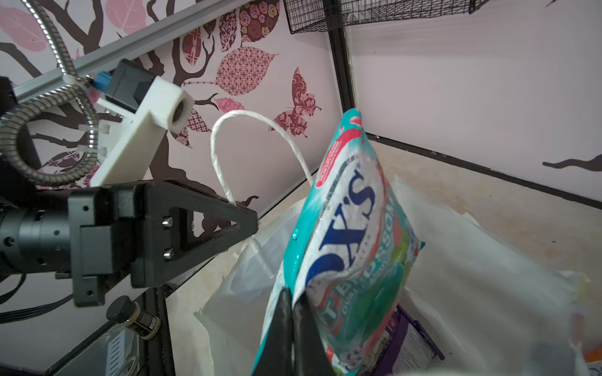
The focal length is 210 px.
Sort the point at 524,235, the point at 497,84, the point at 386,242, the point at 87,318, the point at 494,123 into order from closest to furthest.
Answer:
the point at 386,242 → the point at 524,235 → the point at 497,84 → the point at 494,123 → the point at 87,318

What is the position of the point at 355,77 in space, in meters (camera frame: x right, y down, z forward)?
(0.194, -0.301, 0.659)

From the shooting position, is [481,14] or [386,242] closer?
[386,242]

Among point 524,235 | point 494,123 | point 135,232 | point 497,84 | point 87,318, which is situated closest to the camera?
point 135,232

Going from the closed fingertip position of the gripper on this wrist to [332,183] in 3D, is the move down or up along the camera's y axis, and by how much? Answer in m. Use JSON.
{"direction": "up", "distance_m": 0.050}

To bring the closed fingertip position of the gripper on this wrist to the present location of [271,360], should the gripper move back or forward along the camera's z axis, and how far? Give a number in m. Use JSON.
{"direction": "back", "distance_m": 0.037}

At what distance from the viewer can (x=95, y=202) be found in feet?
0.398

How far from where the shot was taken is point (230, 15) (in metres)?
0.455

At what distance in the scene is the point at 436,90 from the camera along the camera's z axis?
0.498m

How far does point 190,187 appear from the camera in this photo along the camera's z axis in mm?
177

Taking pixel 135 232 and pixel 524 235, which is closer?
pixel 135 232

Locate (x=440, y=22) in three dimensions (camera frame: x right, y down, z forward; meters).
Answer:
(0.298, -0.298, 0.424)

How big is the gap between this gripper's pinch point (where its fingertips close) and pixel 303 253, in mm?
23

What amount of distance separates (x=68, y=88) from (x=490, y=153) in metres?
0.687

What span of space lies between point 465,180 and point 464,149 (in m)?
0.094

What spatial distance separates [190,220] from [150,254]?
3.9 cm

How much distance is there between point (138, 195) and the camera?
13.7 cm

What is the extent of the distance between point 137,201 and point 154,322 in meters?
0.466

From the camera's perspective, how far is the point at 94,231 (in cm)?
12.1

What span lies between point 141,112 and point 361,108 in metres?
0.675

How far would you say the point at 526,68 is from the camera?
1.202ft

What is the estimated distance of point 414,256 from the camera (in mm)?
128

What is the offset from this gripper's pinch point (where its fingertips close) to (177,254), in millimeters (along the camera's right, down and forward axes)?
(-86, 0, 61)

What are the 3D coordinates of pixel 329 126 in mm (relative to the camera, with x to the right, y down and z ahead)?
(125, -175, 727)

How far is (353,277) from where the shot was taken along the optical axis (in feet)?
0.316

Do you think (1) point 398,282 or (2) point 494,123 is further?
(2) point 494,123

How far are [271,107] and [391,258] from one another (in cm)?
53.7
